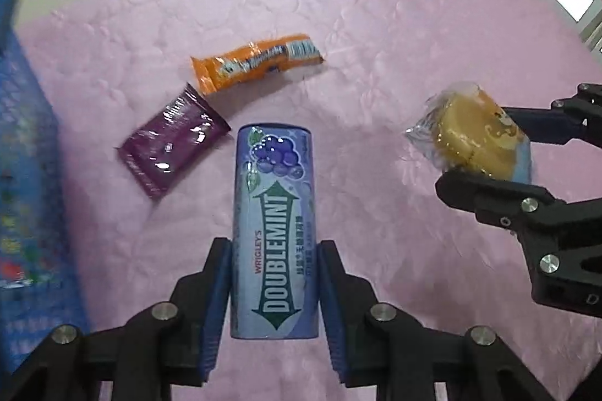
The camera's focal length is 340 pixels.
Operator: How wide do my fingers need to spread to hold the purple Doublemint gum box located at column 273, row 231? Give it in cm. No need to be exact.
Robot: ~3 centimetres
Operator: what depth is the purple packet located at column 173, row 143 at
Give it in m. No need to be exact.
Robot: ~0.23 metres
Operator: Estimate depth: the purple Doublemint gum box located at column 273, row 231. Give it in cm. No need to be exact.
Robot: ~11 centimetres
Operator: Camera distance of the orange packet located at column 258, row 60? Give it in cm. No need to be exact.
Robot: ~25 centimetres
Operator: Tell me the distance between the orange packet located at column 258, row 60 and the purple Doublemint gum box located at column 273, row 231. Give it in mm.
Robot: ~171 millimetres
